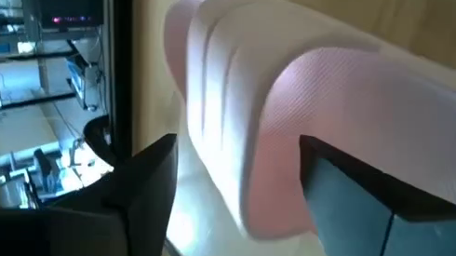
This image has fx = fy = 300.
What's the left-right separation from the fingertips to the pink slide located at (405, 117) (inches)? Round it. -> I'd say 2 in right.
